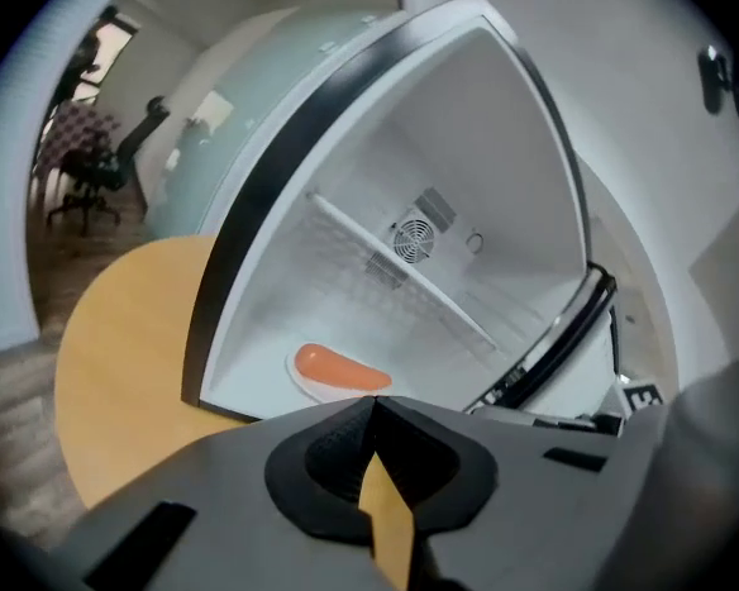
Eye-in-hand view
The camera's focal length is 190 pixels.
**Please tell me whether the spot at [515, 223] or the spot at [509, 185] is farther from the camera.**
spot at [515, 223]

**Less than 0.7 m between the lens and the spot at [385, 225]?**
Yes.

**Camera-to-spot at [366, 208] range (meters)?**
0.296

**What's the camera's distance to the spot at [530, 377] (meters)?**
0.229

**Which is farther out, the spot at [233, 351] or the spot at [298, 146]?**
spot at [233, 351]

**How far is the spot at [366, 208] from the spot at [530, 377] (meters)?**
0.378

